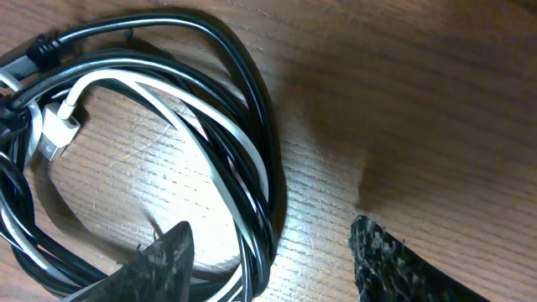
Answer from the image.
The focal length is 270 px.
### The wood grain or the plug at (60,129): which one is nearer the fingertips?
wood grain

